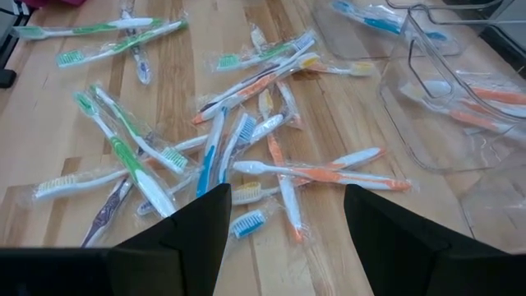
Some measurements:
The separation between the fingertips and the toothbrush at column 29, row 32 measures 0.447 m.
